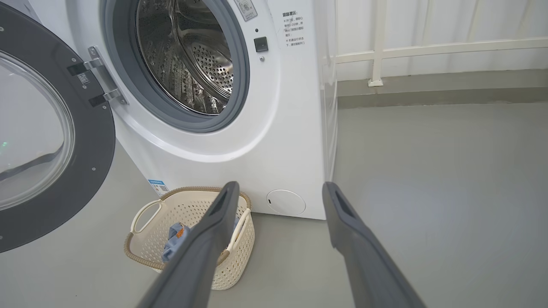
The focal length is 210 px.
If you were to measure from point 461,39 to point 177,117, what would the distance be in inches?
45.82

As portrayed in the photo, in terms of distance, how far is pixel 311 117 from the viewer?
380 mm

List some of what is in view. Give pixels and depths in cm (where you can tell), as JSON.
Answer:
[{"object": "basket", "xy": [141, 252]}, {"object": "white railing", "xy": [427, 48], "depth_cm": 88.6}]

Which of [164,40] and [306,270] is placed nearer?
[306,270]

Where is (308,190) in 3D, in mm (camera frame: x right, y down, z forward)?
(87, 88, 496)

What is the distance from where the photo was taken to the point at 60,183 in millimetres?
429

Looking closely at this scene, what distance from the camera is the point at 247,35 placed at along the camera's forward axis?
346mm

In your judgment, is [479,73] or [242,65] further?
[479,73]

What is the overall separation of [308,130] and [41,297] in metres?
0.87

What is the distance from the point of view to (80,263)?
635mm

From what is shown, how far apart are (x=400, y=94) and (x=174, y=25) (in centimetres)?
93.8

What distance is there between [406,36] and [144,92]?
105.0 centimetres

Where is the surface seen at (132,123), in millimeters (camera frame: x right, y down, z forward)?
(-358, -76, 550)

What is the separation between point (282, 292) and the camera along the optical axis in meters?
0.45

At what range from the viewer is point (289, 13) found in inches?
11.56

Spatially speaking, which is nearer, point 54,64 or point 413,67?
point 54,64

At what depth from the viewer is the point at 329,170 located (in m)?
0.51

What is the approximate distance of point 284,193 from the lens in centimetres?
52.8
